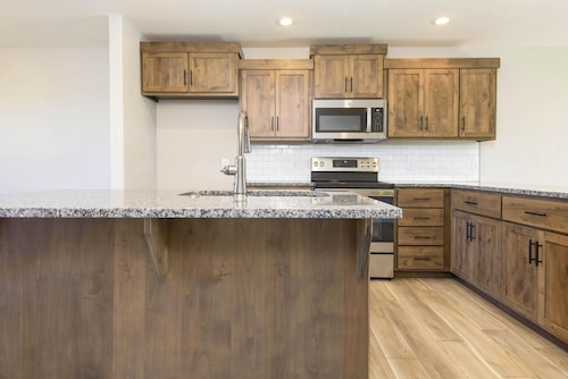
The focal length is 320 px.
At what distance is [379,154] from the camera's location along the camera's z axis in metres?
3.66

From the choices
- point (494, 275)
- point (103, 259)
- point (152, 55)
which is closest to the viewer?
point (103, 259)

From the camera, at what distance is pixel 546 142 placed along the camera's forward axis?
3524 mm

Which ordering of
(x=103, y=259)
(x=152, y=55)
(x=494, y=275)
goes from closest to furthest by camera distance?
1. (x=103, y=259)
2. (x=494, y=275)
3. (x=152, y=55)

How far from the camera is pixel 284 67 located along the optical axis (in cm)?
329

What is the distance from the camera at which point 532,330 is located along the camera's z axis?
6.94ft

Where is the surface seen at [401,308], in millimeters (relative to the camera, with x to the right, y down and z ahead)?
(917, 918, 2471)

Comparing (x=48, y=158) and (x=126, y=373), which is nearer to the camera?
(x=126, y=373)

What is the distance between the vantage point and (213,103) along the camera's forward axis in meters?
3.67

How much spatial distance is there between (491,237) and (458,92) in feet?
5.31

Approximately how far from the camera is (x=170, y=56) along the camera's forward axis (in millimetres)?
3194

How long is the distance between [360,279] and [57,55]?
4.23 meters

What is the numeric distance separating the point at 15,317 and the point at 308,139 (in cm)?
268

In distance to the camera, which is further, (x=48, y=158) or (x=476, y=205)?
(x=48, y=158)

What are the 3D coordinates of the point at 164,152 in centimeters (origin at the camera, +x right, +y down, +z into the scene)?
(-140, -44, 372)

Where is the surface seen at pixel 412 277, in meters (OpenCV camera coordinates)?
(1.31, 0.89, 3.22)

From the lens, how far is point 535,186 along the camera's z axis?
2388 millimetres

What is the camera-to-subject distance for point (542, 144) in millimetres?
3528

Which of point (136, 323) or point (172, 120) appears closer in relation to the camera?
point (136, 323)

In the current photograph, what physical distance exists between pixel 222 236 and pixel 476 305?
231cm

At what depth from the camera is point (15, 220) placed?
1.27 m

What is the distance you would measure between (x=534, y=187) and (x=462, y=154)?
1.46m

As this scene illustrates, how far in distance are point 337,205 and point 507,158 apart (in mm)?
3470
